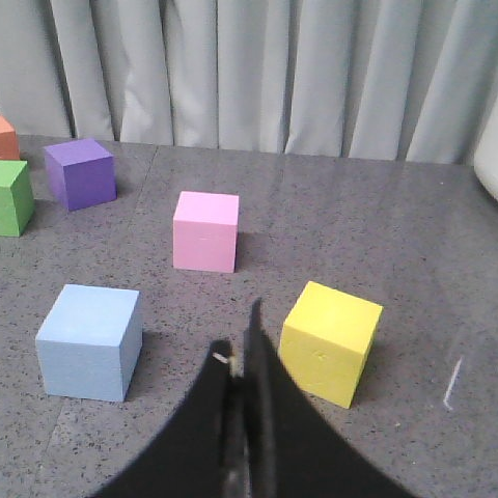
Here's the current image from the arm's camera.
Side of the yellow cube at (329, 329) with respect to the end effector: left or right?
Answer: Right for the yellow cube at (329, 329).
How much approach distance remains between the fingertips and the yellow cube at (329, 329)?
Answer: 23.1 cm ahead.
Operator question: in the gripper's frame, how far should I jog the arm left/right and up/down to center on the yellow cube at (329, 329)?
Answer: Go 6.7 cm right and 12.5 cm down.
